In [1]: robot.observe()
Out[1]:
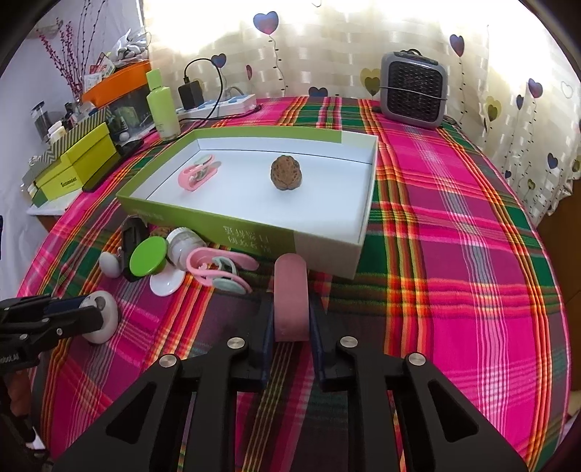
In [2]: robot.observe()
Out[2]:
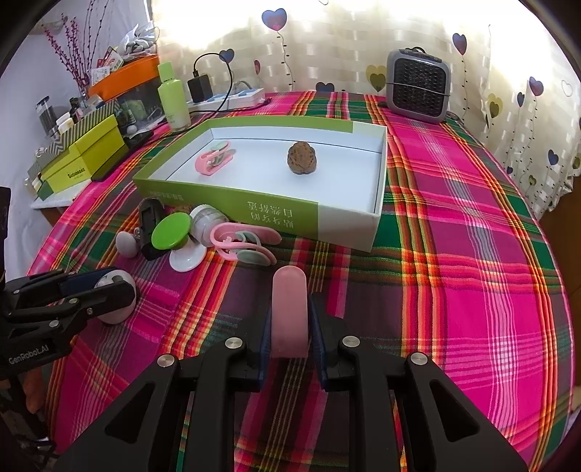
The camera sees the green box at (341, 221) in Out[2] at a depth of 13.5 cm.
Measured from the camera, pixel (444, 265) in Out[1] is 13.5 cm away.
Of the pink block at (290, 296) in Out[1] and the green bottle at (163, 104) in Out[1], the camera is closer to the pink block.
